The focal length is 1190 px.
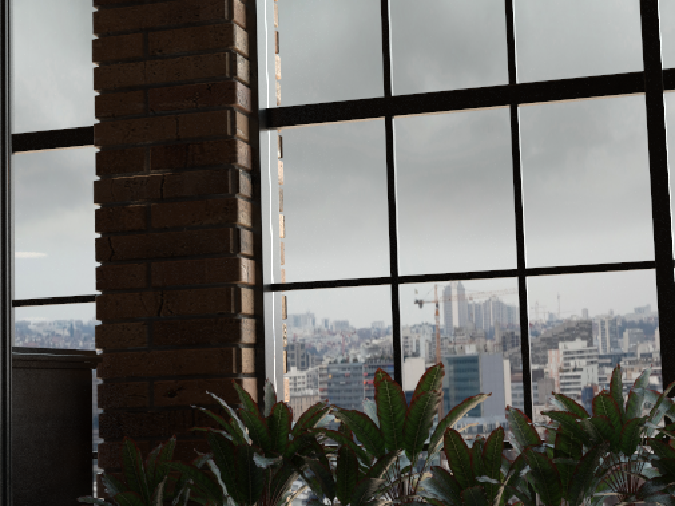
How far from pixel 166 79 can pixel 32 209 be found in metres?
0.70

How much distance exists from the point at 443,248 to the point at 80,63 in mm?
1395

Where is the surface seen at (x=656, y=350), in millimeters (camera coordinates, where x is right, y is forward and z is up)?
(918, 3364, -278)

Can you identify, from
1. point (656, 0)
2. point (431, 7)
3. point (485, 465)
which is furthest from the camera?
point (431, 7)

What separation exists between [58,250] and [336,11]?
47.5 inches

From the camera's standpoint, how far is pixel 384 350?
3.60 meters

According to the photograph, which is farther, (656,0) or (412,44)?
(412,44)

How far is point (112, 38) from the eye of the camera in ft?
12.3

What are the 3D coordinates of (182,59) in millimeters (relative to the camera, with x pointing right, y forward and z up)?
(-474, 3670, 592)

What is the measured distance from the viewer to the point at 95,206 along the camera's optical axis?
394cm

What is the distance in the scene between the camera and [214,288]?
3564 mm

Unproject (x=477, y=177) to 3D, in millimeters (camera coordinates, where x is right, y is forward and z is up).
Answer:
(425, 3572, 228)

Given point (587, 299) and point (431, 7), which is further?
point (431, 7)

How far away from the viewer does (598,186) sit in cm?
346

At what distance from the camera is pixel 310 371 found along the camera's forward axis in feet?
12.0

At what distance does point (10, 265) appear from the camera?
2.64 metres

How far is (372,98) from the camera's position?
3678mm

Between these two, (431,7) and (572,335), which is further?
(431,7)

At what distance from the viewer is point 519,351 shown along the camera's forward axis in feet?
11.4

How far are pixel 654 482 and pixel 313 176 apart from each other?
4.87 ft

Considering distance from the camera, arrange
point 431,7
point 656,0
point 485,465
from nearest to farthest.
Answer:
point 485,465 < point 656,0 < point 431,7

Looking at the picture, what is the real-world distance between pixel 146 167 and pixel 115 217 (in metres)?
0.18

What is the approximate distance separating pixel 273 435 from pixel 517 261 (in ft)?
2.96
